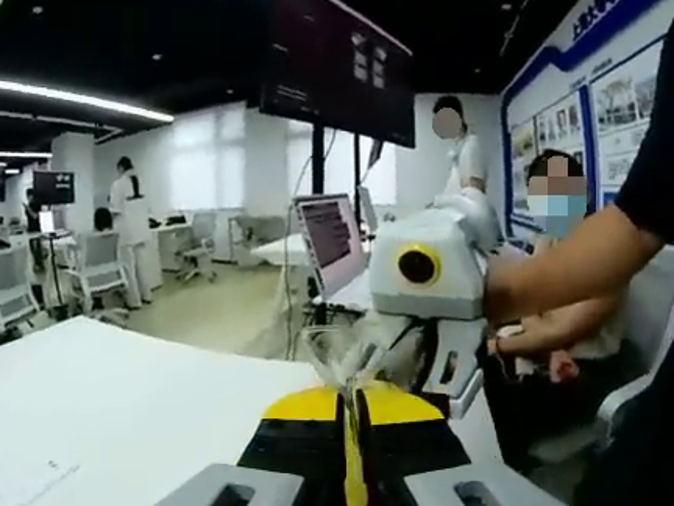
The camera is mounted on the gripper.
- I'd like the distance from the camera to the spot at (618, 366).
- 0.70 m
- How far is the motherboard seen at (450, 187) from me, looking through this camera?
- no motherboard in this image
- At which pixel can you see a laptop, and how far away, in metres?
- (328, 236), 0.85 m
